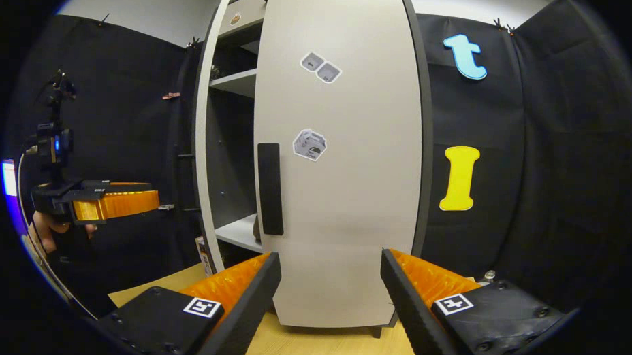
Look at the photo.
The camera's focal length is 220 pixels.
Range to the spot at pixel column 216, row 105? No need to be exact. -> around 54cm
The spot at pixel column 443, row 173 is how far from the spot at pixel column 454, row 130? No need to be exact. -> around 21cm
What's the length of the vector from the spot at pixel column 510, row 187 to the spot at pixel column 152, row 111? No need to be exact. -> around 177cm
Which is nearer to the camera, would you say: the spot at pixel column 456, row 243 or the spot at pixel column 510, row 187? -> the spot at pixel column 510, row 187
What is the distance between the camera and the spot at pixel column 152, row 111? No need to be exact. -> around 82cm
Determine whether the spot at pixel column 454, row 130 is positioned at a distance of less than 36cm from the camera. Answer yes or no. -> no
Please compute the straight-line distance between the spot at pixel column 145, row 168 and the spot at pixel column 216, row 105. No need to be exact. -> around 64cm
Give me the depth of the spot at pixel column 145, row 168. No need to be exact. -> around 81cm
